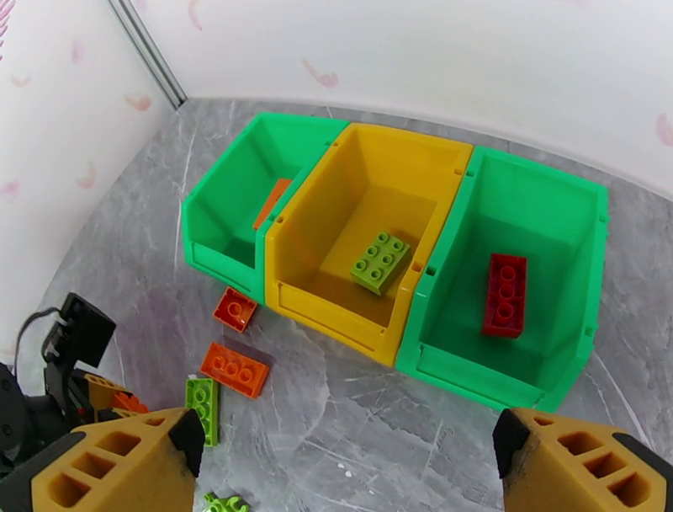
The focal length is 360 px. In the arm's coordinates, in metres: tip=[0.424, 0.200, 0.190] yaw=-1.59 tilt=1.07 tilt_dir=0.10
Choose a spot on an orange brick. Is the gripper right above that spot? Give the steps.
Orange brick: pixel (235, 370)
Going straight down, the gripper lands at: (402, 447)
Error right in the image ≈ -0.144 m
Error up in the image ≈ 0.069 m
Image right, in the arm's axes = (cos(yaw), sin(yaw)) = (cos(-1.59), sin(-1.59)) = (-0.019, -1.000)
Image up, in the arm's axes = (-sin(yaw), cos(yaw)) = (1.000, -0.019)
Move = error right * image right + error up * image up = -0.144 * (-0.019, -1.000) + 0.069 * (1.000, -0.019) = (0.072, 0.143) m
New position = tip + move = (0.424, 0.200) + (0.072, 0.143) = (0.496, 0.343) m
Distance to move = sqrt(0.072^2 + 0.143^2) = 0.160 m
Lined up (within 0.02 m)? 0.160 >= 0.02, so no
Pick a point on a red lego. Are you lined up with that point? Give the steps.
Red lego: pixel (506, 299)
Going straight down, the gripper lands at: (402, 447)
Error right in the image ≈ 0.090 m
Error up in the image ≈ 0.100 m
Image right, in the arm's axes = (cos(yaw), sin(yaw)) = (cos(-1.59), sin(-1.59)) = (-0.019, -1.000)
Image up, in the arm's axes = (-sin(yaw), cos(yaw)) = (1.000, -0.019)
Move = error right * image right + error up * image up = 0.090 * (-0.019, -1.000) + 0.100 * (1.000, -0.019) = (0.098, -0.092) m
New position = tip + move = (0.424, 0.200) + (0.098, -0.092) = (0.522, 0.108) m
Distance to move = sqrt(0.098^2 + (-0.092)^2) = 0.134 m
Lined up (within 0.02 m)? 0.134 >= 0.02, so no
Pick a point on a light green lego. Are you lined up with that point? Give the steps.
Light green lego: pixel (384, 260)
Going straight down, the gripper lands at: (402, 447)
Error right in the image ≈ -0.003 m
Error up in the image ≈ 0.150 m
Image right, in the arm's axes = (cos(yaw), sin(yaw)) = (cos(-1.59), sin(-1.59)) = (-0.019, -1.000)
Image up, in the arm's axes = (-sin(yaw), cos(yaw)) = (1.000, -0.019)
Move = error right * image right + error up * image up = -0.003 * (-0.019, -1.000) + 0.150 * (1.000, -0.019) = (0.150, 0.000) m
New position = tip + move = (0.424, 0.200) + (0.150, 0.000) = (0.574, 0.200) m
Distance to move = sqrt(0.150^2 + 0.000^2) = 0.150 m
Lined up (within 0.02 m)? 0.150 >= 0.02, so no
